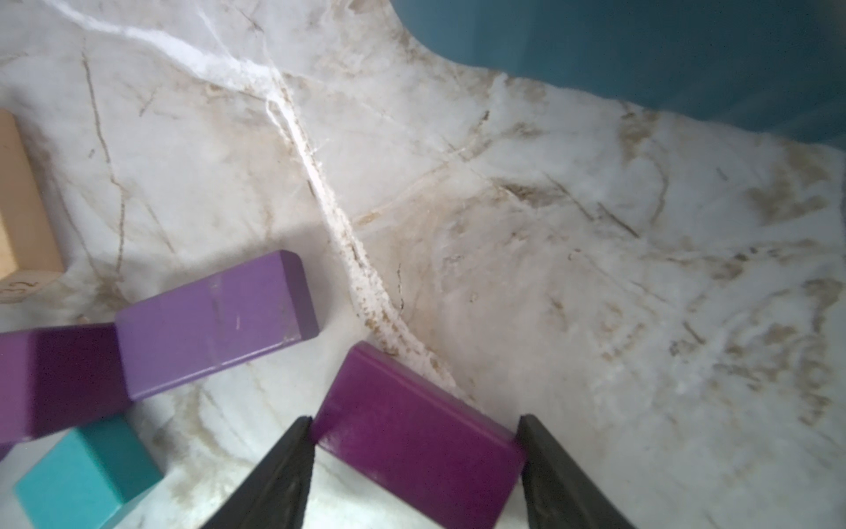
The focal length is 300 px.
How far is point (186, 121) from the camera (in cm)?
12.2
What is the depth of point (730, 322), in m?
0.10
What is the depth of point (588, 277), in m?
0.10
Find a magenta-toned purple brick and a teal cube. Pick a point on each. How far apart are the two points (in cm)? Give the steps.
Magenta-toned purple brick: at (392, 425), depth ≈ 8.9 cm
Teal cube: at (92, 478), depth ≈ 9.7 cm
Gap in the image plane ≈ 10.1 cm
Depth gap = 9.7 - 8.9 = 0.8 cm
Straight-line distance = sqrt(gap in the image plane^2 + depth gap^2) = sqrt(10.1^2 + 0.8^2) = 10.1 cm
